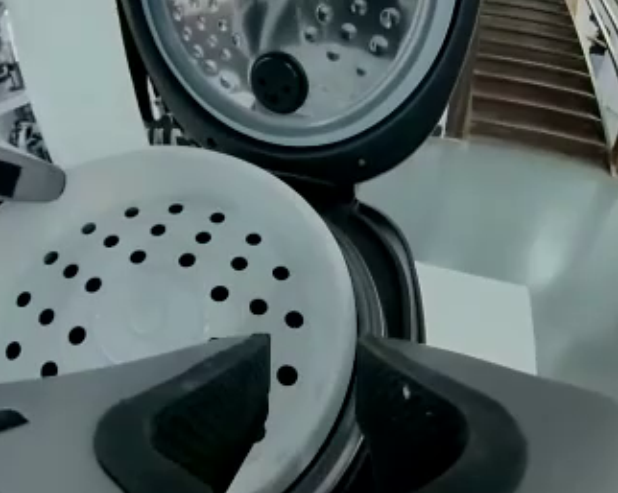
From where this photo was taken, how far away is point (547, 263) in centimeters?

around 119.5cm

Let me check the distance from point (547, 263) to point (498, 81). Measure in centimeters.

around 166.3cm

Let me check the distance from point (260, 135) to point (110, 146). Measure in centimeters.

around 76.8cm

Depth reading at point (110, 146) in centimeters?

around 71.8cm

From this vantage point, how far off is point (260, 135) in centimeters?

around 21.7cm

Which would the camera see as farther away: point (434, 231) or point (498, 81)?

point (498, 81)

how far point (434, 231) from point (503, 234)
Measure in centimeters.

around 37.6cm

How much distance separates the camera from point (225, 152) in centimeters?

around 23.6cm

